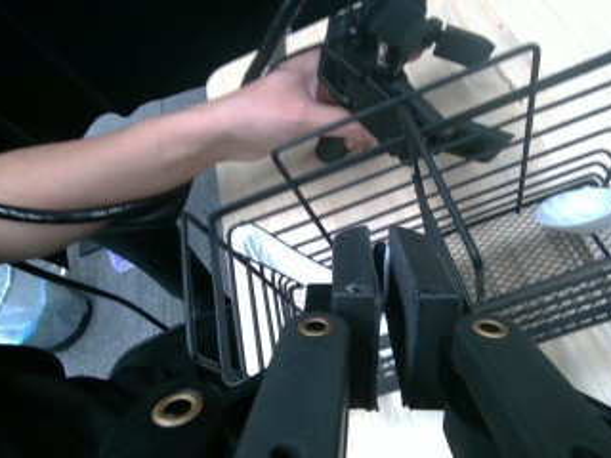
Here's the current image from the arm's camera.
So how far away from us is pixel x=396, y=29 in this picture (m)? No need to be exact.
~0.23 meters

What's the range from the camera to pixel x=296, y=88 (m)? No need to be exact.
~0.27 meters

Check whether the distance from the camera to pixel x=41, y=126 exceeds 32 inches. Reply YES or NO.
YES

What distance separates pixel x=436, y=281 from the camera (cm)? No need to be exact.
~8 centimeters

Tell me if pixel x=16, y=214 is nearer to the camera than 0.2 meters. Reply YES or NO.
NO

